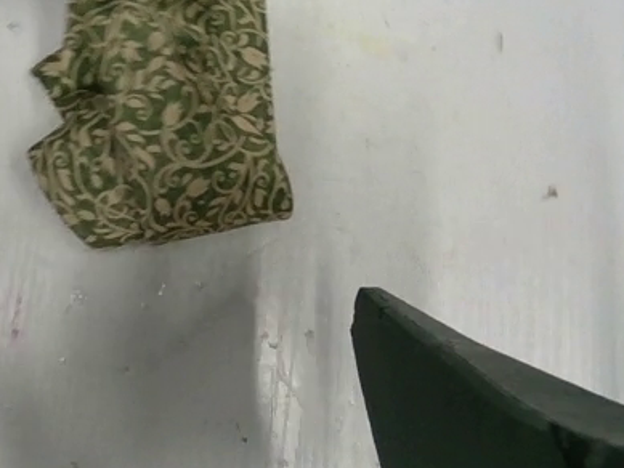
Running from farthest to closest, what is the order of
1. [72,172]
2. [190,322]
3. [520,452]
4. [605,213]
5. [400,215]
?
1. [605,213]
2. [400,215]
3. [190,322]
4. [72,172]
5. [520,452]

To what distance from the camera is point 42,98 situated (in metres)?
0.186

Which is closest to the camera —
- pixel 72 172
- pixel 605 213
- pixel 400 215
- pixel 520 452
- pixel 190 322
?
pixel 520 452

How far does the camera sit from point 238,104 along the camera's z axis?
166 millimetres

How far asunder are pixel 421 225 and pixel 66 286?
0.107 metres

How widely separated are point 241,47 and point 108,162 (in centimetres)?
4.4

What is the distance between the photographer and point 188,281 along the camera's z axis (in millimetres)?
194

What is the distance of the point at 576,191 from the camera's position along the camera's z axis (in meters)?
0.238

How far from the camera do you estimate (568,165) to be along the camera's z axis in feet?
0.782

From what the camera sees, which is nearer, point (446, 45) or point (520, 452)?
point (520, 452)

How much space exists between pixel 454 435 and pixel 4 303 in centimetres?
12.7

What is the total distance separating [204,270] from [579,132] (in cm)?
13.0

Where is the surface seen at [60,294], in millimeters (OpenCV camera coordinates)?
(-69, 17, 181)

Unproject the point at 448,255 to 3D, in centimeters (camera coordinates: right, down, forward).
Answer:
(3.9, 0.6, 22.1)

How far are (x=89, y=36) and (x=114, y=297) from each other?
0.235 feet

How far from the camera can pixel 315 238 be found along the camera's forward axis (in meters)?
0.208

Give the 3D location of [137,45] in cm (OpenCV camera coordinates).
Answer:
(-3.9, -4.2, 15.1)

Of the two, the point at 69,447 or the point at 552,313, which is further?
the point at 552,313

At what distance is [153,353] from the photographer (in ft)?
0.617

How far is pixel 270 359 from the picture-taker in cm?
19.9

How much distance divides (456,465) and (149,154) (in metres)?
0.091

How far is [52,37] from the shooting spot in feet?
0.621

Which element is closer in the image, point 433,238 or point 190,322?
point 190,322
